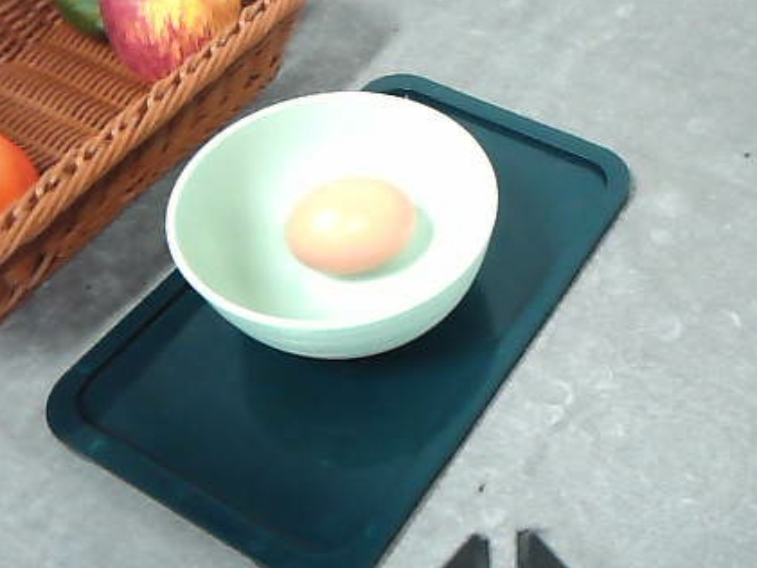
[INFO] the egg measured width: 5.9 centimetres
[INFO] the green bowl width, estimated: 13.1 centimetres
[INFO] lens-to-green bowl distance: 36.3 centimetres
